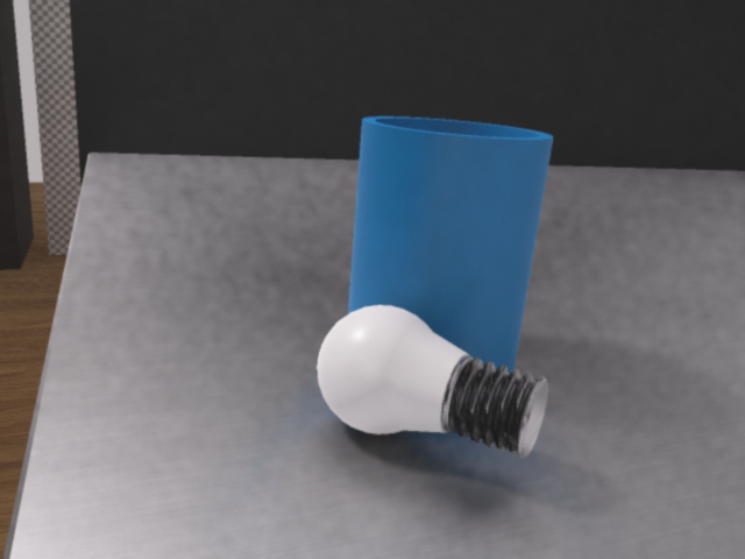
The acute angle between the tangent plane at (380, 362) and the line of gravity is 31°.
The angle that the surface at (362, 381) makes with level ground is 76°.
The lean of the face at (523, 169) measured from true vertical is 0°.
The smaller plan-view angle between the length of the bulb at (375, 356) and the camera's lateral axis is 29°.
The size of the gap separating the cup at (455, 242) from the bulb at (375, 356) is 0.3 in.
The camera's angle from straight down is 72°.
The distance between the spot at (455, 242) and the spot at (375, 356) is 2.2 in.
